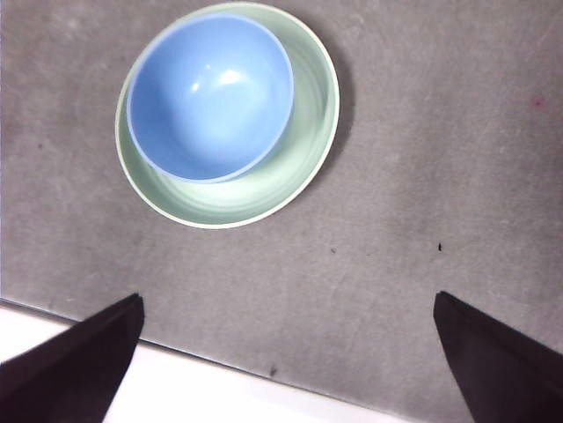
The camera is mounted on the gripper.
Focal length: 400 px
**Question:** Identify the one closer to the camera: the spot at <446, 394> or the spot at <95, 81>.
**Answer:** The spot at <446, 394>.

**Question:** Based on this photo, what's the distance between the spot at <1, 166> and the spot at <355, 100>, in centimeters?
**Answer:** 36.3 cm.

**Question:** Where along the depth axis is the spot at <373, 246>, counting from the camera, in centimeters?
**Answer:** 31.6 cm.

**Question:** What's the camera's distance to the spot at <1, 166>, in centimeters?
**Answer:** 40.9 cm.

